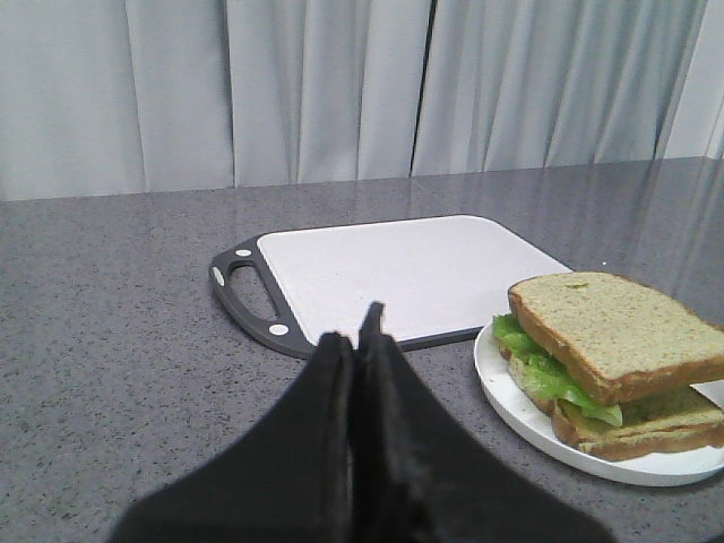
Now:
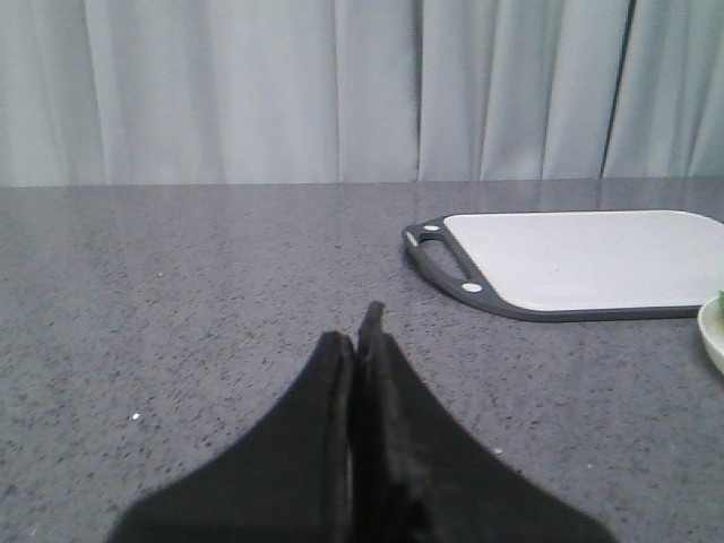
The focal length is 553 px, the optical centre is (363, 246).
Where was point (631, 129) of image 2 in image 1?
[435, 129]
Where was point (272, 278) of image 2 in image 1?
[56, 339]
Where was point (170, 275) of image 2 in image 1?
out of view
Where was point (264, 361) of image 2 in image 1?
[39, 461]
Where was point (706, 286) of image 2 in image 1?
[488, 304]
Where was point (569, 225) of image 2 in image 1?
[377, 239]
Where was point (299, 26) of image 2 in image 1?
[80, 23]
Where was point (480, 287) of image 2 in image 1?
[287, 328]
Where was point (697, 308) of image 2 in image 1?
[477, 331]
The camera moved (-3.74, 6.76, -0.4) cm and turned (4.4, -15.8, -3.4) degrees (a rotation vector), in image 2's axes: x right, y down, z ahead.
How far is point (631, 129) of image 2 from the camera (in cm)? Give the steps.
Same point in image 1: (435, 129)
Lens distortion: small
Without the rotation = (435, 129) rotated by (-4.4, 15.8, 3.4) degrees = (604, 175)
Disparity in y = 175 − 129 = 46 px
Pixels from centre = 175 − 246 = -71 px
Depth = (focal length × move down − pixels from centre × move ahead) / disparity = (553 × 6.76 − (-71) × (-0.4)) / 46 = (3738.28 − 28.4) / 46 = 3709.88 / 46 = 80.6 cm
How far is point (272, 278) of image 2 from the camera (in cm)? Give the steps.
Same point in image 1: (56, 339)
Lens distortion: small
Without the rotation = (56, 339) rotated by (-4.4, 15.8, 3.4) degrees = (225, 359)
Disparity in y = 359 − 278 = 81 px
Pixels from centre = 359 − 246 = 113 px
Depth = (focal length × move down − pixels from centre × move ahead) / disparity = (553 × 6.76 − 113 × (-0.4)) / 81 = (3738.28 − (-45.2)) / 81 = 3783.48 / 81 = 46.7 cm
